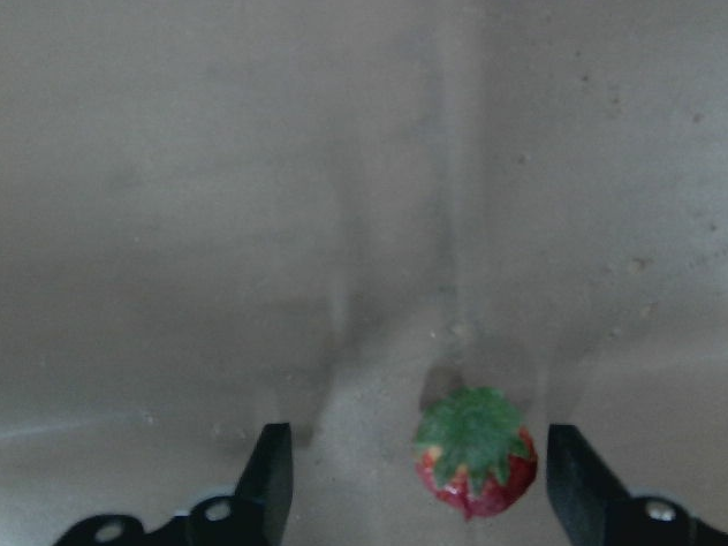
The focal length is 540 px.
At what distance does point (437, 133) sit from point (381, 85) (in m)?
0.018

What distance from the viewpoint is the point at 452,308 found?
0.486 ft

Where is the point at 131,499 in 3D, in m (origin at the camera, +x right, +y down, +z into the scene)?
(-0.069, 0.067, 0.161)

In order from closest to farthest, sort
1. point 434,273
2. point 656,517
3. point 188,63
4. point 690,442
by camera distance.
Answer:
1. point 656,517
2. point 188,63
3. point 434,273
4. point 690,442

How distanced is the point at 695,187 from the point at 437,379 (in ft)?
0.287

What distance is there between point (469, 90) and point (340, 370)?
0.082 metres

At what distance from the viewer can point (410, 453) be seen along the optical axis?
0.533 ft

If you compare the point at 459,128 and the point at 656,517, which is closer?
the point at 656,517

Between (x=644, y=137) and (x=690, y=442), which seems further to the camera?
(x=690, y=442)

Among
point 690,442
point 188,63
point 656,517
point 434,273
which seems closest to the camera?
point 656,517

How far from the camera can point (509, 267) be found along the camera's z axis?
0.146m

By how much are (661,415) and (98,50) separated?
0.607 ft

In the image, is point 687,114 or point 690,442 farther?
point 690,442

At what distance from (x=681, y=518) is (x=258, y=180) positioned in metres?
0.113

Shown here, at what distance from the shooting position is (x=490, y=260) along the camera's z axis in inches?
5.69

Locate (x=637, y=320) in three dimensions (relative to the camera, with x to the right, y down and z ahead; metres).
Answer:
(0.079, 0.014, 0.154)

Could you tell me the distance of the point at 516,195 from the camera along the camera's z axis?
140 mm

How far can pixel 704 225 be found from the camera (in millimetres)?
147

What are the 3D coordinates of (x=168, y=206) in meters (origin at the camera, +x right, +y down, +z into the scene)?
(-0.048, -0.016, 0.134)

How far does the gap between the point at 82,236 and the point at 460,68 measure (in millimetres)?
101

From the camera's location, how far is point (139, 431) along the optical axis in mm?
153

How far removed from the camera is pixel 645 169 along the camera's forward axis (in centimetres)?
14.0

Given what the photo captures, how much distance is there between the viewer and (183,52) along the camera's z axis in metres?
0.123
